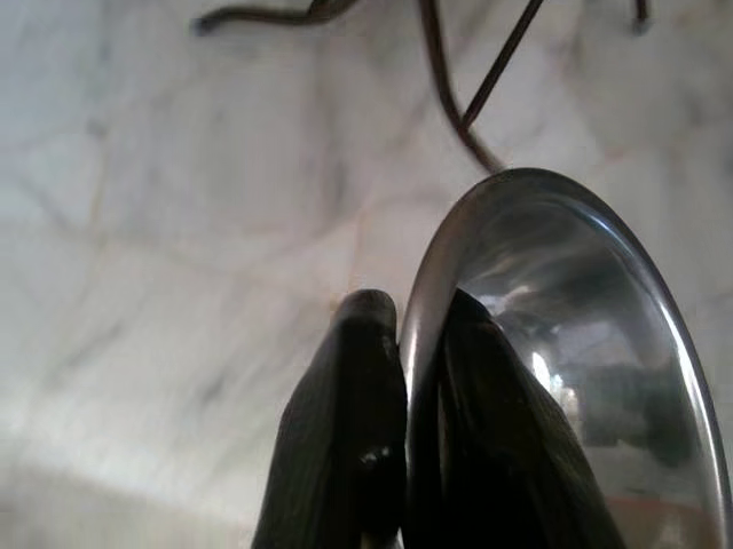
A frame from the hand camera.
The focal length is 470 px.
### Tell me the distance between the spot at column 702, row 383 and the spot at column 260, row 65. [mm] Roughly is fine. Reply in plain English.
Straight-line distance, the spot at column 702, row 383 to the spot at column 260, row 65: 832 millimeters.

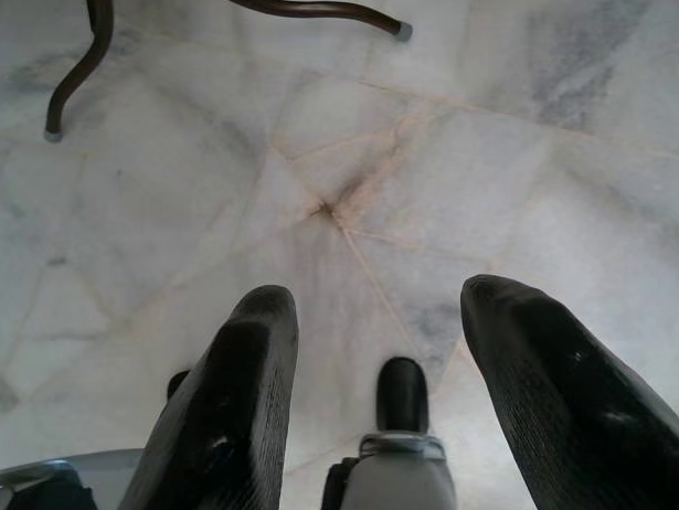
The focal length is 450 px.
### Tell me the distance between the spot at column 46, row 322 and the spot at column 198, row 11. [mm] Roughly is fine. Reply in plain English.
Straight-line distance, the spot at column 46, row 322 to the spot at column 198, row 11: 627 millimeters.

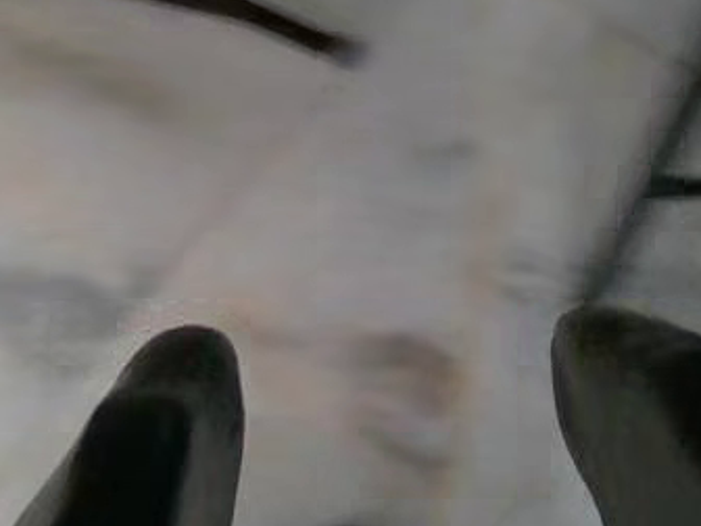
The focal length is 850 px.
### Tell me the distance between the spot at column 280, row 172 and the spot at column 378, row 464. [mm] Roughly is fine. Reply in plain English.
Straight-line distance, the spot at column 280, row 172 to the spot at column 378, row 464: 262 millimeters.

